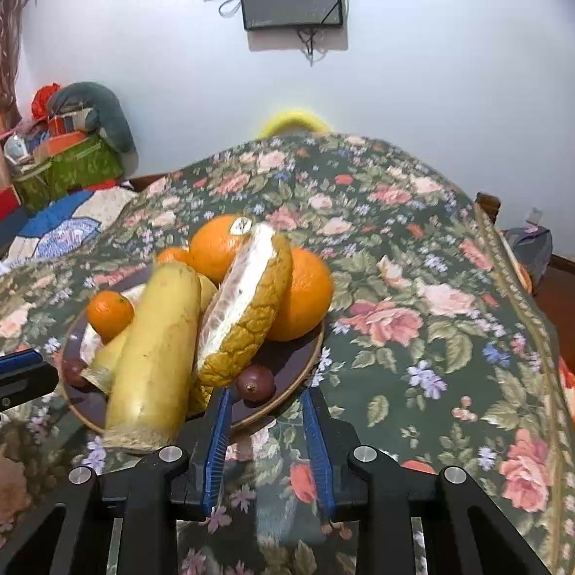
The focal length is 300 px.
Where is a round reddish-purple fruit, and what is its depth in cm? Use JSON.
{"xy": [254, 383], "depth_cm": 14.8}
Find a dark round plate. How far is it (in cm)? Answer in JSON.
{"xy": [290, 361], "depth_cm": 17.6}
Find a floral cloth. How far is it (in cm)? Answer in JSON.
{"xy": [439, 356], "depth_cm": 17.7}
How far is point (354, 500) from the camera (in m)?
0.062
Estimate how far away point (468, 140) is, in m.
0.909
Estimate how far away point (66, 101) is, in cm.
99.4
